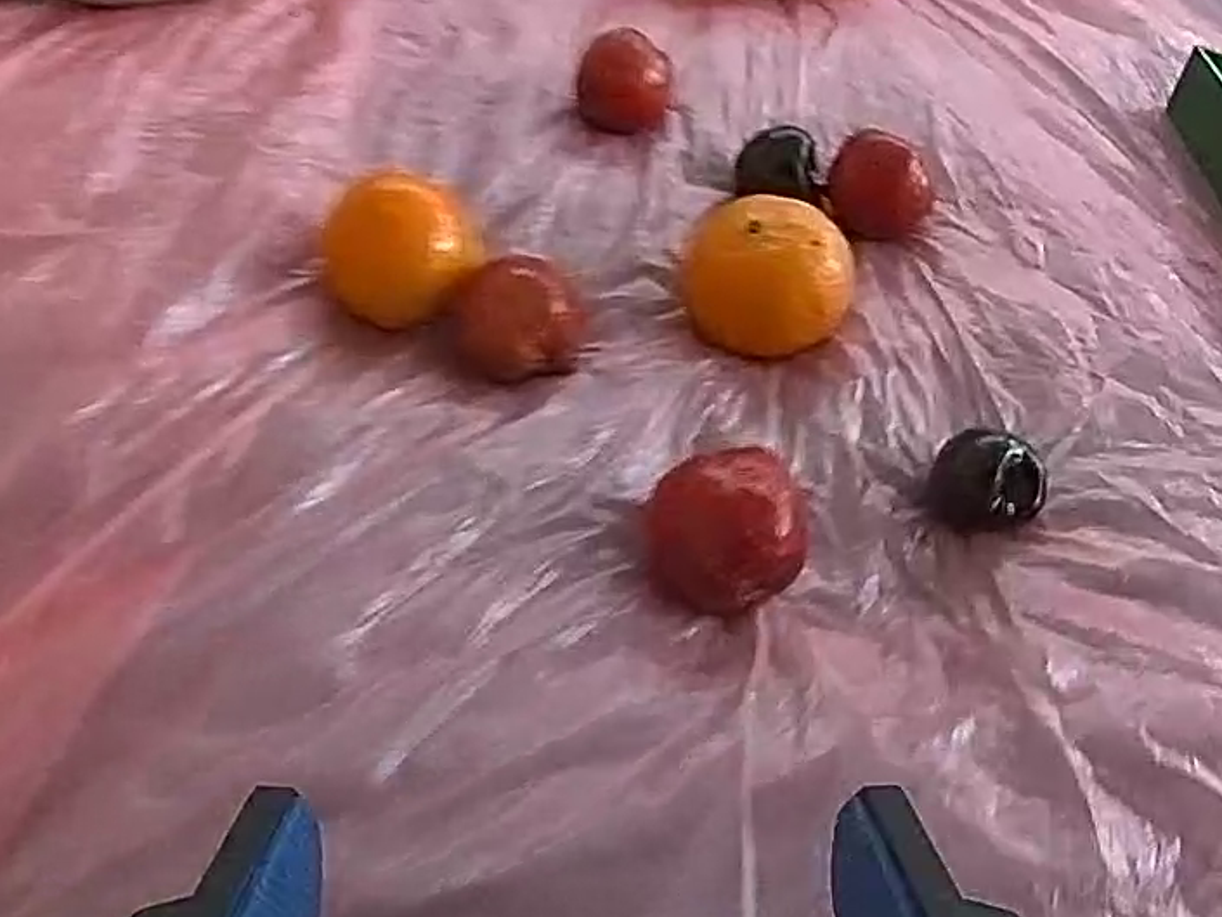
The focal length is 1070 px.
**To reach the red fruit at pixel (730, 533), does the smaller orange at pixel (403, 243) need to go left or right, judging by the image?**
Right.

**In this gripper camera view, is the red fruit at pixel (730, 533) narrow enough to fit between fingers that open to 50 millimetres?**
Yep.

**is the red fruit at pixel (730, 533) down or up from the smaller orange at pixel (403, 243) in the frame**
Down.

